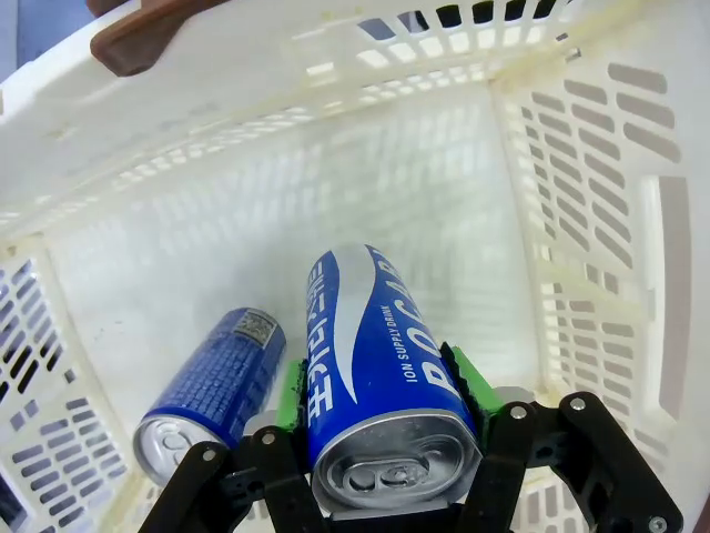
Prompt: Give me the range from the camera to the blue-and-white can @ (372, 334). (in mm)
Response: 135 mm from the camera.

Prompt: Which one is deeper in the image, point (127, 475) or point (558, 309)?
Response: Point (127, 475), by depth.

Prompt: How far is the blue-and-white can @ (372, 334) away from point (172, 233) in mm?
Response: I'd say 188 mm.

